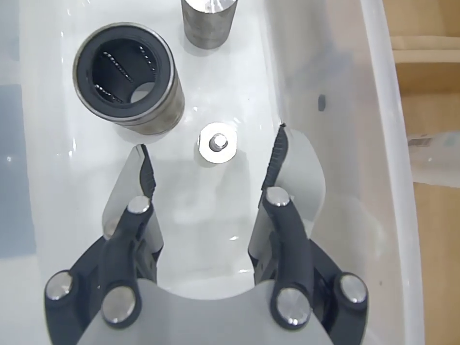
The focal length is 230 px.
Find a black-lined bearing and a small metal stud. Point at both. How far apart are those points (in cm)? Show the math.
Black-lined bearing: at (127, 88), depth ≈ 17.3 cm
Small metal stud: at (217, 149), depth ≈ 14.0 cm
Gap in the image plane ≈ 8.0 cm
Depth gap = 17.3 - 14.0 = 3.3 cm
Total distance = √(gap in the image plane² + depth gap²) = √(8.0² + 3.3²) = 8.7 cm
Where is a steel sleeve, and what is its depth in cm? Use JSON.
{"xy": [211, 3], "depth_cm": 13.9}
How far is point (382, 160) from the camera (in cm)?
9.6
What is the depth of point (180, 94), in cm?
15.1
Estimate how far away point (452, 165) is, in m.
0.137
